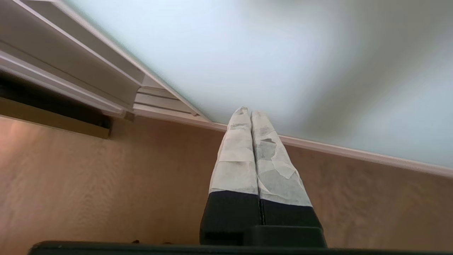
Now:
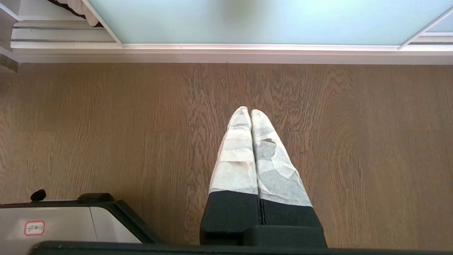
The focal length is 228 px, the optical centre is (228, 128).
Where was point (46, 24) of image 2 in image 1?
[158, 92]
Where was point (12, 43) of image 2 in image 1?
[134, 105]
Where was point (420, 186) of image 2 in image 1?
out of view
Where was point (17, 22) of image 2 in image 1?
[140, 88]
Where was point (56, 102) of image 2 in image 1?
[154, 152]
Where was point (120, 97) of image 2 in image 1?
[202, 158]
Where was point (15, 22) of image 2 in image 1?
[139, 87]
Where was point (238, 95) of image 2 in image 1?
[306, 180]
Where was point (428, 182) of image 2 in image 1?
out of view
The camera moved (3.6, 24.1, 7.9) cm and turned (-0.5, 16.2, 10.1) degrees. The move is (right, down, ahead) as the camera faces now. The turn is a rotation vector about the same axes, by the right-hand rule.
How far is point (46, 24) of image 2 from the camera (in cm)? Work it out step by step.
Same point in image 1: (158, 92)
Lens distortion: small
Corrected for the turn = (158, 92) rotated by (0.5, -16.2, -10.1) degrees = (72, 106)
Shift in y = 106 - 24 = 82 px
Pixels from centre = 106 - 128 = -22 px
Depth = (focal length * move down - pixels from centre * move ahead) / shift = (228 * 24.1 - (-22) * 7.9) / 82 = (5494.8 - (-173.8)) / 82 = 5668.6 / 82 = 69.1 cm
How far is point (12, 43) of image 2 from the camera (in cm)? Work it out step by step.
Same point in image 1: (134, 105)
Lens distortion: small
Corrected for the turn = (134, 105) rotated by (0.5, -16.2, -10.1) degrees = (43, 125)
Shift in y = 125 - 43 = 82 px
Pixels from centre = 125 - 128 = -3 px
Depth = (focal length * move down - pixels from centre * move ahead) / shift = (228 * 24.1 - (-3) * 7.9) / 82 = (5494.8 - (-23.7)) / 82 = 5518.5 / 82 = 67.3 cm
